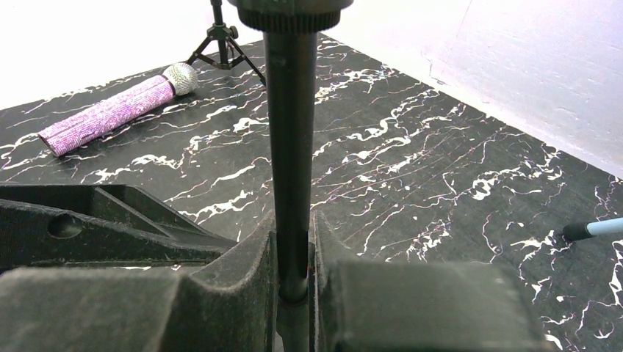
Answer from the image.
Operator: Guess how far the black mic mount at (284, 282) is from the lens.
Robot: 12.0cm.
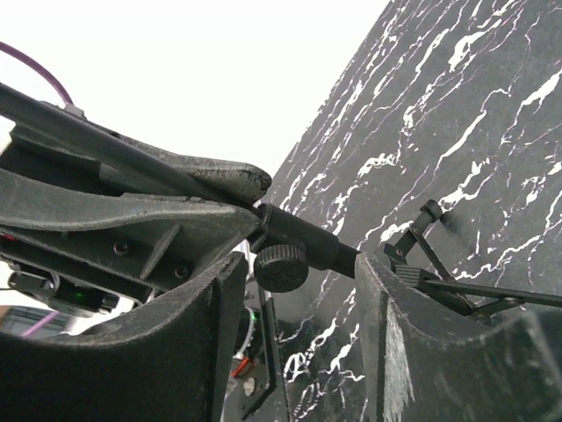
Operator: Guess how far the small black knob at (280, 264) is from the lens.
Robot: 14.8cm.
